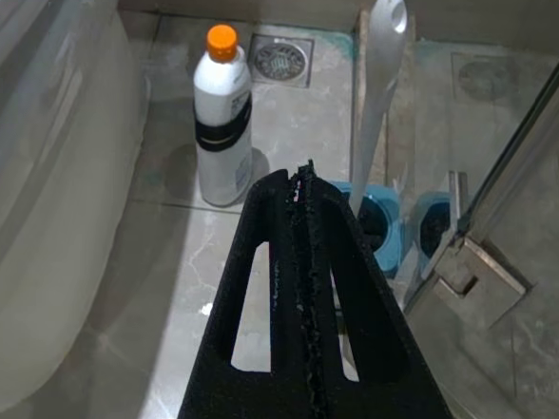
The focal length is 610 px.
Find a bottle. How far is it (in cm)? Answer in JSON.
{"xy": [220, 76], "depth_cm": 64.1}
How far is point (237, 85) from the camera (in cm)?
65.5
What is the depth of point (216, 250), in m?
0.80
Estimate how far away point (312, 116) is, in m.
0.92
